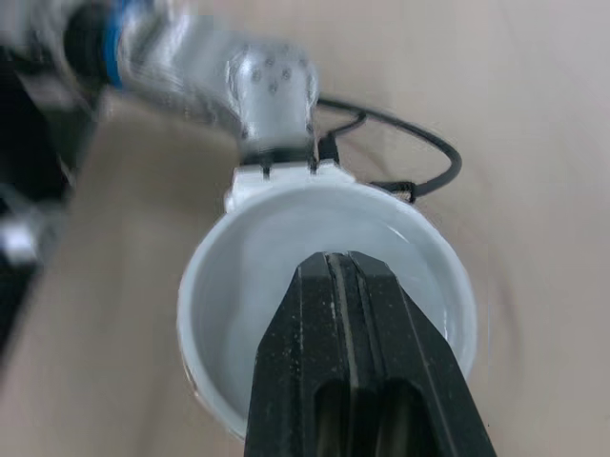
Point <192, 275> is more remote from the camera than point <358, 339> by 2.6 centimetres.
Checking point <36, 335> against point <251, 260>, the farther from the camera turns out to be point <36, 335>.
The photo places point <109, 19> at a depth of 22.2 centimetres.
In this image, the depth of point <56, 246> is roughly 23.6 centimetres.
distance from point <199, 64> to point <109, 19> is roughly 6.3 centimetres
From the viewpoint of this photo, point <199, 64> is 21.9 centimetres away.
